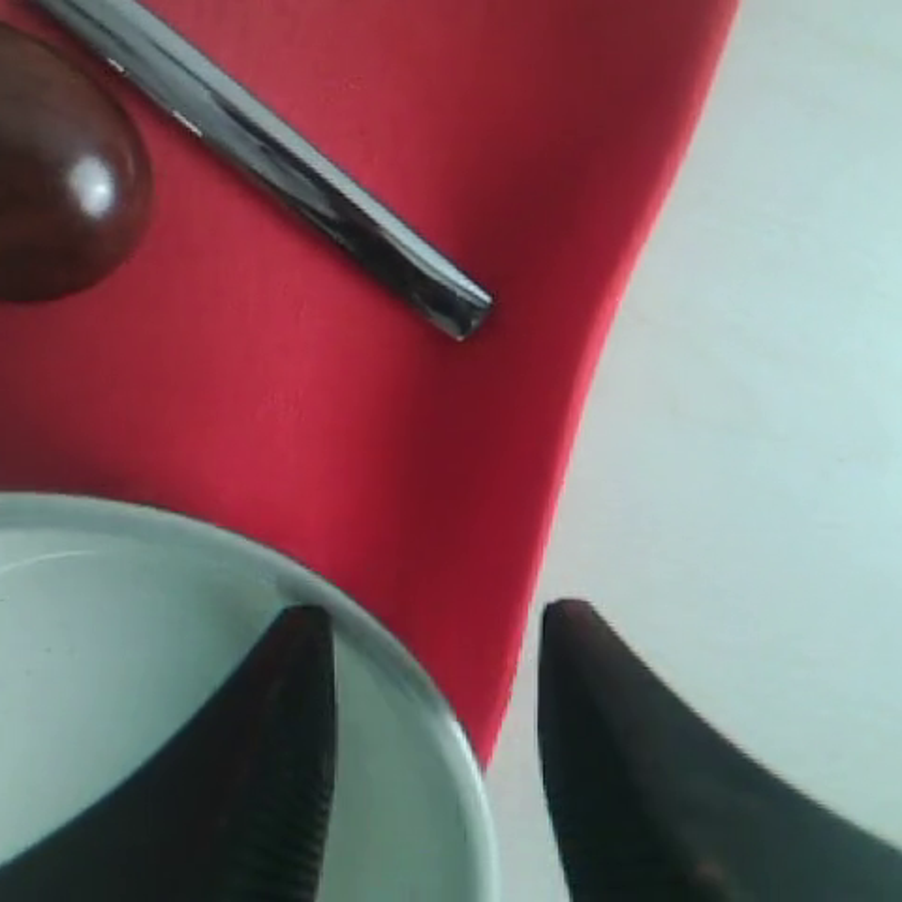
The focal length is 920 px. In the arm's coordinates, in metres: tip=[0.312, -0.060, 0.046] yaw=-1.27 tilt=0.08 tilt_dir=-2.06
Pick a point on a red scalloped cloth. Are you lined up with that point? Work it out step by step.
Red scalloped cloth: pixel (295, 416)
Spot straight below the gripper: (412, 480)
Offset right in the image ≈ -0.021 m
Offset up in the image ≈ 0.012 m
Image right, in the arm's axes = (cos(yaw), sin(yaw)) = (cos(-1.27), sin(-1.27)) = (0.296, -0.955)
Image up, in the arm's axes = (-sin(yaw), cos(yaw)) = (0.955, 0.296)
Move = offset right × image right + offset up × image up = -0.021 × (0.296, -0.955) + 0.012 × (0.955, 0.296) = (0.005, 0.024) m
Target = tip + move = (0.312, -0.060) + (0.005, 0.024) = (0.317, -0.036) m
Distance to move = √(0.005² + 0.024²) = 0.025 m
Lined up (within 0.02 m)? 0.025 ≥ 0.02, so no
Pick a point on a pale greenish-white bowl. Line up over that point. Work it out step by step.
Pale greenish-white bowl: pixel (51, 715)
Spot straight below the gripper: (412, 480)
Offset right in the image ≈ -0.064 m
Offset up in the image ≈ -0.038 m
Image right, in the arm's axes = (cos(yaw), sin(yaw)) = (cos(-1.27), sin(-1.27)) = (0.296, -0.955)
Image up, in the arm's axes = (-sin(yaw), cos(yaw)) = (0.955, 0.296)
Move = offset right × image right + offset up × image up = -0.064 × (0.296, -0.955) + (-0.038) × (0.955, 0.296) = (-0.055, 0.050) m
Target = tip + move = (0.312, -0.060) + (-0.055, 0.050) = (0.257, -0.010) m
Distance to move = √((-0.055)² + 0.050²) = 0.074 m
Already lined up (within 0.02 m)? 0.074 ≥ 0.02, so no
